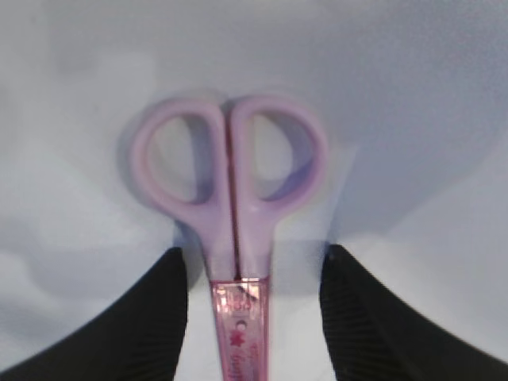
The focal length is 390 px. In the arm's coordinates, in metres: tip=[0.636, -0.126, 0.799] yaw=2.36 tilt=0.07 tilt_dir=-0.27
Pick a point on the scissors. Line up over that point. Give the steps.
Scissors: pixel (236, 202)
Going straight down, the gripper lands at: (251, 257)
Offset right in the picture ≈ -0.005 m
Offset up in the picture ≈ 0.022 m
Picture right, in the arm's axes = (cos(yaw), sin(yaw)) = (cos(2.36), sin(2.36)) = (-0.710, 0.704)
Picture up, in the arm's axes = (-sin(yaw), cos(yaw)) = (-0.704, -0.710)
Move = offset right × picture right + offset up × picture up = -0.005 × (-0.710, 0.704) + 0.022 × (-0.704, -0.710) = (-0.012, -0.019) m
New position = tip + move = (0.636, -0.126) + (-0.012, -0.019) = (0.624, -0.145) m
Length of the move = √((-0.012)² + (-0.019)²) = 0.022 m
Lined up already (within 0.02 m)? 0.022 ≥ 0.02, so no
